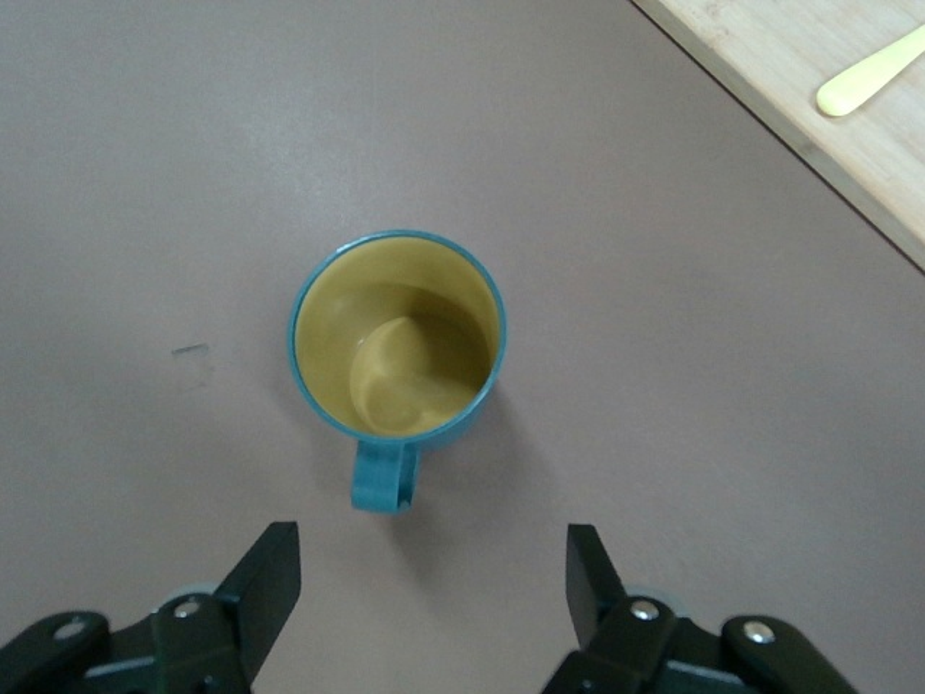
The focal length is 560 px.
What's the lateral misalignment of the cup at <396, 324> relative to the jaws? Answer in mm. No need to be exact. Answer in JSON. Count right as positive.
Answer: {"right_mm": -29}
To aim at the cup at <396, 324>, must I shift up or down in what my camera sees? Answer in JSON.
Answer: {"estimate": "up"}
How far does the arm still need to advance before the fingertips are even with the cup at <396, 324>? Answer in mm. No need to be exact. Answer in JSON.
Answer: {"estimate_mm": 151}
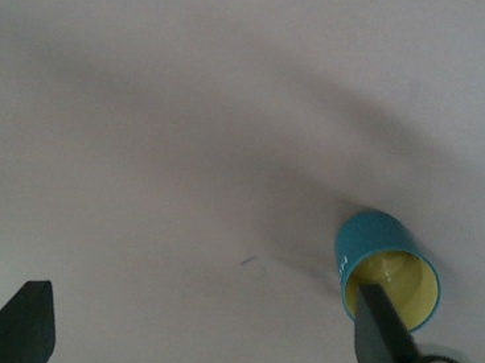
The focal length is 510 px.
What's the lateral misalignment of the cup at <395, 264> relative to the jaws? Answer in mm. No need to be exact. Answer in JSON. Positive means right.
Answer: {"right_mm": 162}
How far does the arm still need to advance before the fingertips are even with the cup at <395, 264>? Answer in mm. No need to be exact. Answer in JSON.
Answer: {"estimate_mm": 316}
